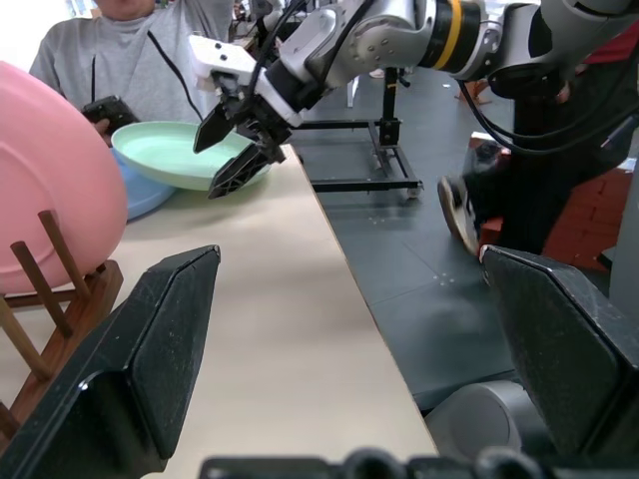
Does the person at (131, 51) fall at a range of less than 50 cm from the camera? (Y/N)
N

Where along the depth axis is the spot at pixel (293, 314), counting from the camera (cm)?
31.7 cm

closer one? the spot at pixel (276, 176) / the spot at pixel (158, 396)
the spot at pixel (158, 396)

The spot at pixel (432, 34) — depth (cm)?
32.8 cm

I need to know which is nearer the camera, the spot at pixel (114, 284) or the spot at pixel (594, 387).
the spot at pixel (594, 387)

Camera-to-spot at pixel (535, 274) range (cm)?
8.0 cm

